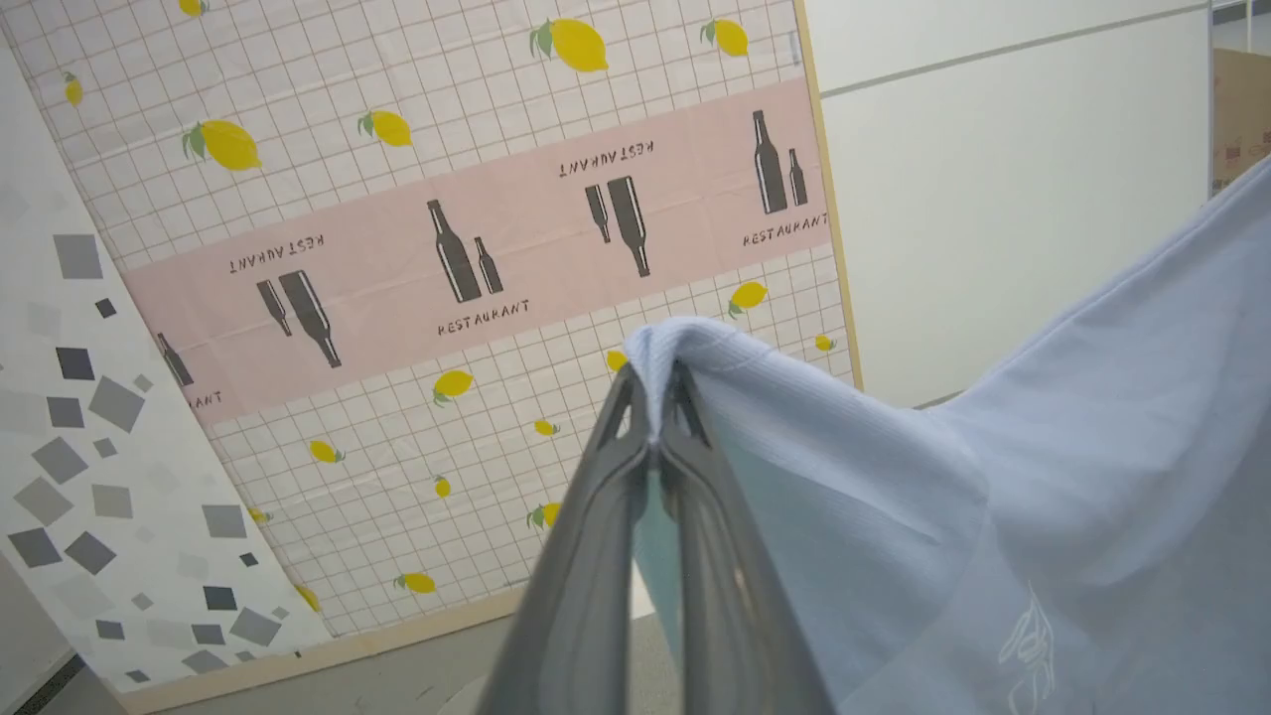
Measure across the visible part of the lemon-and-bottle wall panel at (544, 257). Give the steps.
Actual size ≈ 121.7 cm
Endpoints: (151, 324), (823, 210)
Apparent size = √((823 − 151)² + (324 − 210)²) = 682 px
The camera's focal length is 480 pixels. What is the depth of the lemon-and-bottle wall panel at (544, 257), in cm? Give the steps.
Depth = focal length × actual size / apparent size = 480 × 121.7 / 682 = 85.7 cm
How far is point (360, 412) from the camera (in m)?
0.892
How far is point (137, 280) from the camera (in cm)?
78.0
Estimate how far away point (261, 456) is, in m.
0.889
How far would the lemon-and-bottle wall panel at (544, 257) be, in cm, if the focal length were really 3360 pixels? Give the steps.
Depth = focal length × actual size / apparent size = 3360 × 121.7 / 682 = 599.6 cm
